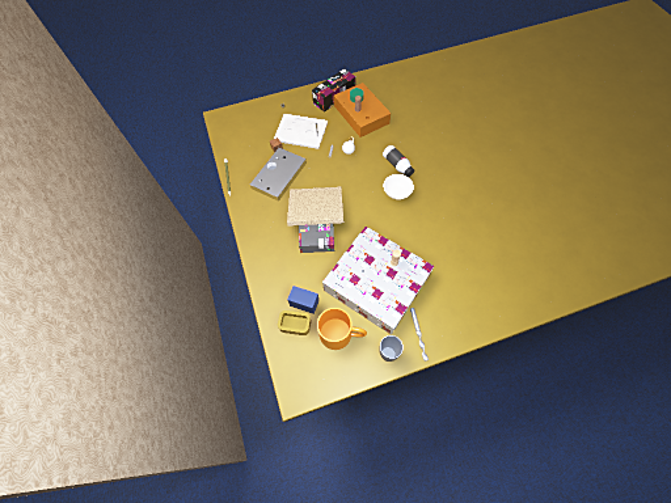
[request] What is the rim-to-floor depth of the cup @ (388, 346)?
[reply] about 3.0 inches
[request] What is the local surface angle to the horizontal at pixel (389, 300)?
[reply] about 0°
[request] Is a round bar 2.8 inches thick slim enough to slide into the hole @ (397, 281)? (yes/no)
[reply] no
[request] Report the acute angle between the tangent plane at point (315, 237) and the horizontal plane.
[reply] about 0°
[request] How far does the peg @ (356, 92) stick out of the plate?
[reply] about 0.8 inches
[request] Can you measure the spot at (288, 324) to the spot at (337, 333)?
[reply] about 4.8 inches
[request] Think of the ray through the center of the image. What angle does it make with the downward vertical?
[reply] about 27°
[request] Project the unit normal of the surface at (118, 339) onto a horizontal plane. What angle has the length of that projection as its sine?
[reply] about 90°
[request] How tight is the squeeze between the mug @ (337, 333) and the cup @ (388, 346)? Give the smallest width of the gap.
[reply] about 1.5 inches
